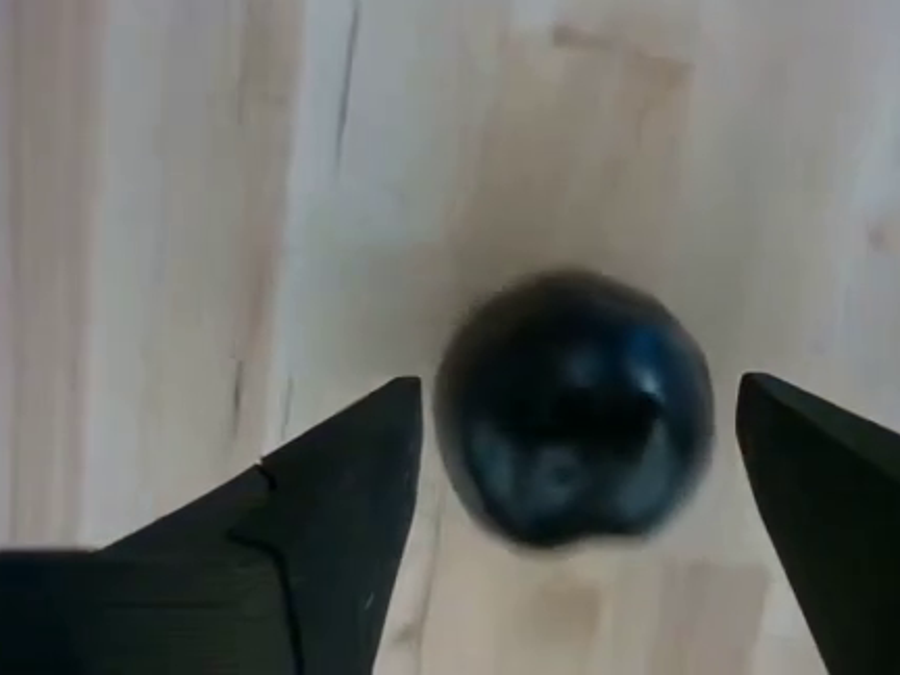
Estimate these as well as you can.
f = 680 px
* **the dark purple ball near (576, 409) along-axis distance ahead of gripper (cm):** 1.3
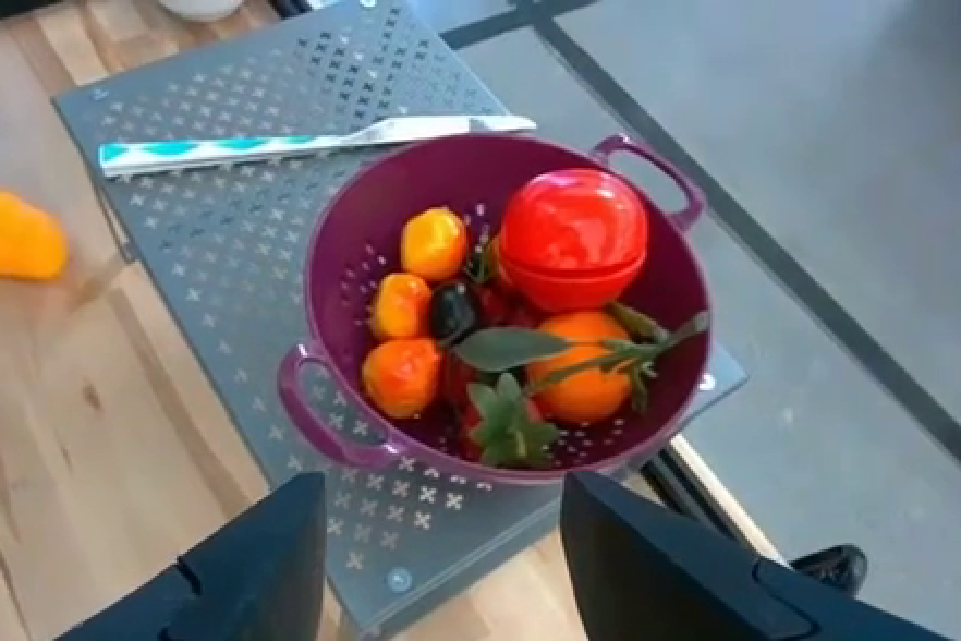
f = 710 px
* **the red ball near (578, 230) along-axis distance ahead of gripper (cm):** 16.0
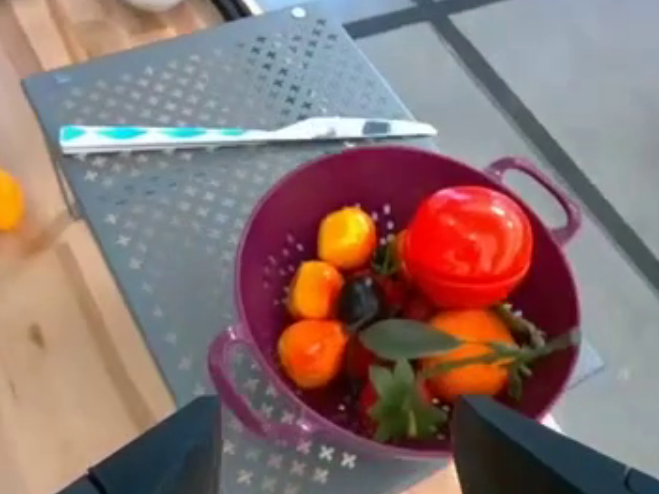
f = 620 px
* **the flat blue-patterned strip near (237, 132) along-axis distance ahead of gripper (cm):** 28.9
